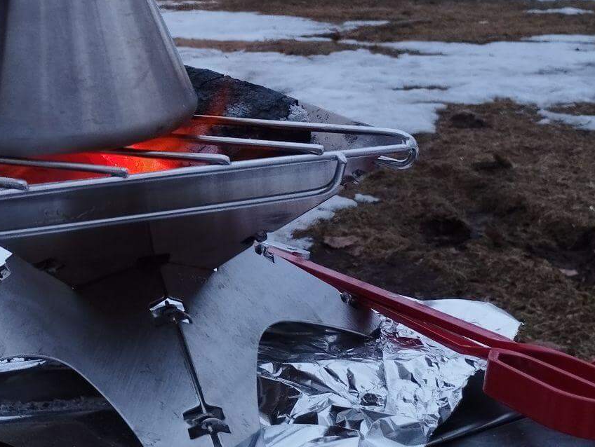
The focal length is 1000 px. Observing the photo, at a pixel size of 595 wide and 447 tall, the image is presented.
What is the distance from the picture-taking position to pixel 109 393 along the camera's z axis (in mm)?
1129

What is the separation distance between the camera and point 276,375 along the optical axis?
1289 millimetres

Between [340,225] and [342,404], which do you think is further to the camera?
[340,225]

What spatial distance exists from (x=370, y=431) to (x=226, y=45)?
23.4ft

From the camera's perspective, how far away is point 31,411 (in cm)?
120

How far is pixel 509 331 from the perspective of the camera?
1516 mm

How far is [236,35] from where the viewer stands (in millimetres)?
8723

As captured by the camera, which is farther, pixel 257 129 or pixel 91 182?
pixel 257 129

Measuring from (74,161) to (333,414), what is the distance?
43 cm

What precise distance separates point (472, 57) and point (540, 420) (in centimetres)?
637

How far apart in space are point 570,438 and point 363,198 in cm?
281

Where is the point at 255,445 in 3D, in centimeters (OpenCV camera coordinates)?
(-5, 23, 107)

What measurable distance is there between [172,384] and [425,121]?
164 inches

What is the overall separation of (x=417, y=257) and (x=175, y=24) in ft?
22.6

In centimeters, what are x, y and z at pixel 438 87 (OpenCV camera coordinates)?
(84, -83, 616)

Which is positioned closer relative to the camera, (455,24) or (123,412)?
(123,412)

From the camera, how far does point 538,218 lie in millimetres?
3727

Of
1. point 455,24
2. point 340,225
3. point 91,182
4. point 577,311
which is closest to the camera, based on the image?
point 91,182

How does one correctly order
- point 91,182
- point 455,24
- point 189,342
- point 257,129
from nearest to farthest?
point 91,182 → point 189,342 → point 257,129 → point 455,24

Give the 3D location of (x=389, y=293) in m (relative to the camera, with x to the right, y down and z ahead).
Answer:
(0.13, 0.10, 1.45)

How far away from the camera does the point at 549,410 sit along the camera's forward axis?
119cm

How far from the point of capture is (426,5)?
11320mm

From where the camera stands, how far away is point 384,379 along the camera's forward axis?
4.19ft
